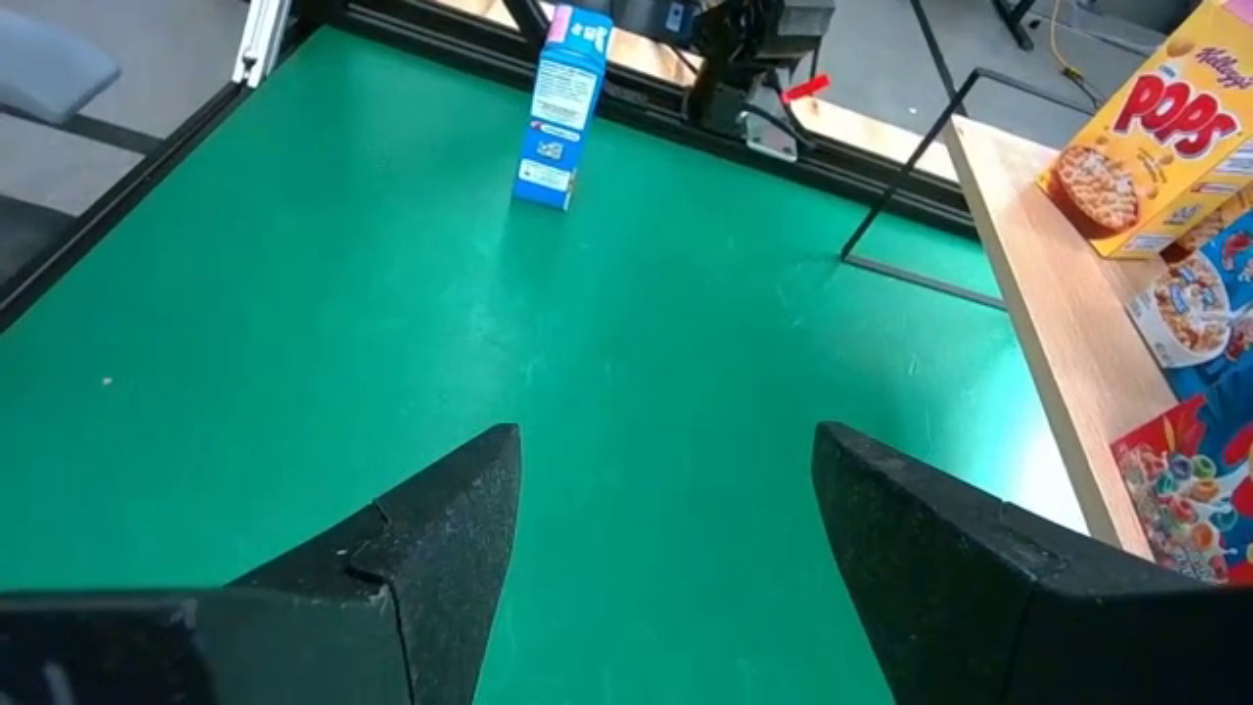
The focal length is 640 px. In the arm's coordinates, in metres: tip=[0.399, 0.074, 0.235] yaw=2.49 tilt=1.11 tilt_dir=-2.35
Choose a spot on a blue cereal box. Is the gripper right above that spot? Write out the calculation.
Blue cereal box: at (1189, 312)
Going straight down, the gripper lands: below the picture
Offset right in the picture ≈ 0.300 m
Offset up in the picture ≈ 0.167 m
Picture right, in the arm's axes = (cos(yaw), sin(yaw)) = (cos(2.49), sin(2.49)) = (-0.795, 0.606)
Picture up, in the arm's axes = (-sin(yaw), cos(yaw)) = (-0.606, -0.795)
Move = offset right × picture right + offset up × picture up = 0.300 × (-0.795, 0.606) + 0.167 × (-0.606, -0.795) = (-0.340, 0.049) m
New position = tip + move = (0.399, 0.074) + (-0.340, 0.049) = (0.059, 0.123) m
Distance to move = √((-0.340)² + 0.049²) = 0.344 m
Lined up (within 0.02 m)? 0.344 ≥ 0.02, so no
